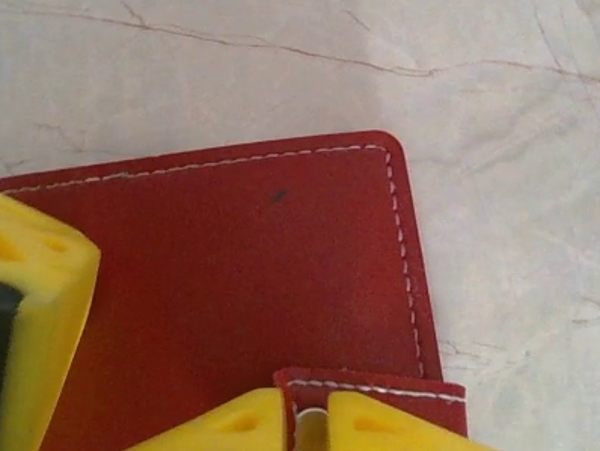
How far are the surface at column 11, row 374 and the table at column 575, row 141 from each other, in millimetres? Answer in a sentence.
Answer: The segment joining the surface at column 11, row 374 and the table at column 575, row 141 has a length of 108 millimetres.
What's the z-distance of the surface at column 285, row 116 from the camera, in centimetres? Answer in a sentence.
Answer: The z-distance from the camera to the surface at column 285, row 116 is 11.9 centimetres.
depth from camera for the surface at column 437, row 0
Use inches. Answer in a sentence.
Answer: Looking through the camera, the surface at column 437, row 0 is about 4.9 inches away.
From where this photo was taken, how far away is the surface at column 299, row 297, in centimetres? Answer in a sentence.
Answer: The surface at column 299, row 297 is at a depth of 10.8 centimetres.
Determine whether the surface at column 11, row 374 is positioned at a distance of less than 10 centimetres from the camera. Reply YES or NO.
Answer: YES
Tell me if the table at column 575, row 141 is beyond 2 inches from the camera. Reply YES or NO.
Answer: YES
